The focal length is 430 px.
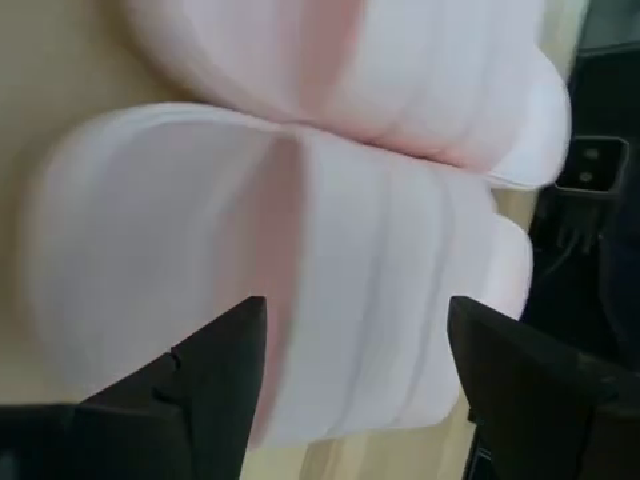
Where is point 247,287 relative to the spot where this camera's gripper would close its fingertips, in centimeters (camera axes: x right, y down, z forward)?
(-3.0, -0.7, 0.6)

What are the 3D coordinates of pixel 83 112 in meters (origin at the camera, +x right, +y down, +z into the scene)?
(-0.060, -0.032, 0.109)

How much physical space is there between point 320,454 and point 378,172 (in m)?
0.143

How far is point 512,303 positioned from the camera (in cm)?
24.2

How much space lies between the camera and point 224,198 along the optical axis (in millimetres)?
114

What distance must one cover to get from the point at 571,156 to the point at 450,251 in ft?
0.822

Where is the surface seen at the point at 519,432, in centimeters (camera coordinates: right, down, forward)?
(3.6, 3.4, 7.6)

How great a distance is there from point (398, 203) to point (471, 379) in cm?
5.1

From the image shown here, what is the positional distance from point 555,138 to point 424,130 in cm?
15.3

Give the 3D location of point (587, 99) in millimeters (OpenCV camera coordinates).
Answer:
(1531, -806, 2446)

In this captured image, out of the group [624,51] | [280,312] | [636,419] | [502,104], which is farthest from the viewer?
[624,51]

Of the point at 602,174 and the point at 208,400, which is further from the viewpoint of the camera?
the point at 602,174

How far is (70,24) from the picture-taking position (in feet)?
0.343

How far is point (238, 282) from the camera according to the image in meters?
0.116

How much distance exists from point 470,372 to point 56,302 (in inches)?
3.55

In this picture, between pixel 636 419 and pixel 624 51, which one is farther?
pixel 624 51

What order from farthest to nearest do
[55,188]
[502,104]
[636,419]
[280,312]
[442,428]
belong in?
[442,428] > [502,104] > [280,312] > [55,188] > [636,419]

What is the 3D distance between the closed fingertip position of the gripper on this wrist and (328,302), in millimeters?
10

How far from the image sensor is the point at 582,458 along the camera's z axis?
6.1 centimetres

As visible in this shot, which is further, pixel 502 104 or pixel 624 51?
pixel 624 51

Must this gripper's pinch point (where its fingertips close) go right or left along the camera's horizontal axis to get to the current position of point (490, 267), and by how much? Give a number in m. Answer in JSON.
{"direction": "right", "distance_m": 0.044}

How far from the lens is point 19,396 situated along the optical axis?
10.9 cm

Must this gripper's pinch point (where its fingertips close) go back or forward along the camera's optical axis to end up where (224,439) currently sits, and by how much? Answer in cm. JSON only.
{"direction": "back", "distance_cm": 3.5}

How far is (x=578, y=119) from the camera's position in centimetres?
244.6

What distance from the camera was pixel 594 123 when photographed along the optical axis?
2390 mm

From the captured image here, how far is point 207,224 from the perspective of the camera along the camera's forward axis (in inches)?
4.50

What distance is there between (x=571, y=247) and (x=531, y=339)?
0.945 feet
